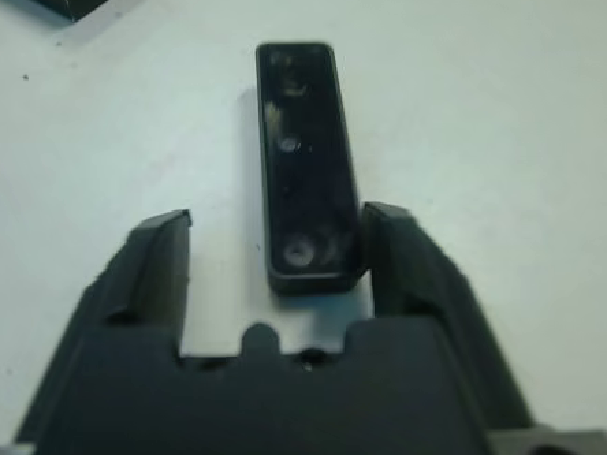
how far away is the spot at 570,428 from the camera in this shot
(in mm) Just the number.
111
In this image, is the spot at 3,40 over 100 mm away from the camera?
Yes
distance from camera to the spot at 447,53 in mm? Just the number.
174
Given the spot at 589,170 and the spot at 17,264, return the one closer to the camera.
spot at 17,264
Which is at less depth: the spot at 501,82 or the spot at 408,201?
spot at 408,201
